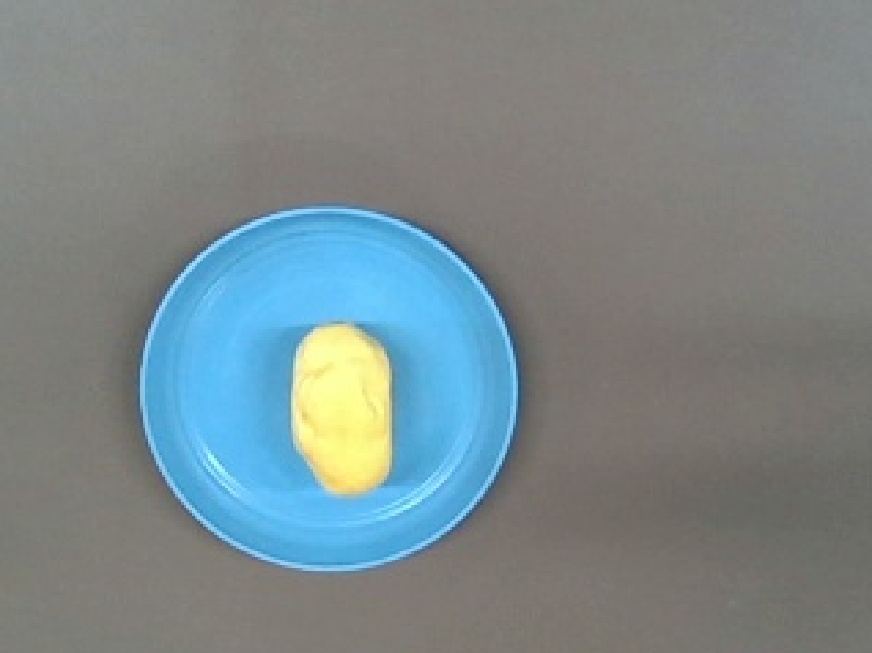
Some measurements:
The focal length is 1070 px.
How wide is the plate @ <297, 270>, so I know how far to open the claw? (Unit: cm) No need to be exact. 20 centimeters
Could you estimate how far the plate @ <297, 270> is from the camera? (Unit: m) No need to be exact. 0.56 meters
